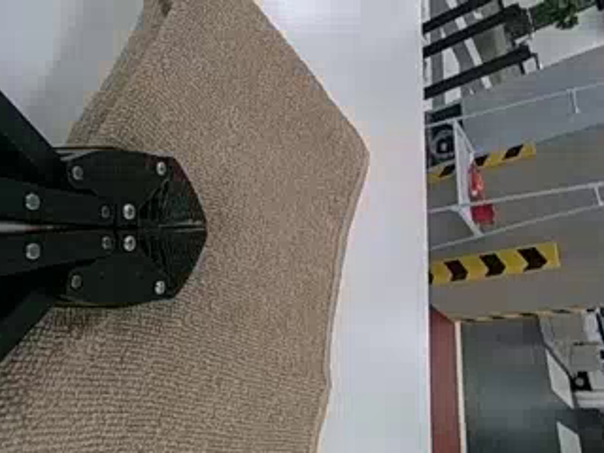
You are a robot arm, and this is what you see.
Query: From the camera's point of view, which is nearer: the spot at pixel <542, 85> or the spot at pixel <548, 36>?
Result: spot at pixel <542, 85>
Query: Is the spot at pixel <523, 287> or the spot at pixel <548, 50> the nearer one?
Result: spot at pixel <523, 287>
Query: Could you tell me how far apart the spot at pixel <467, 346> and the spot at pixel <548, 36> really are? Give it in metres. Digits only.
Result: 9.21
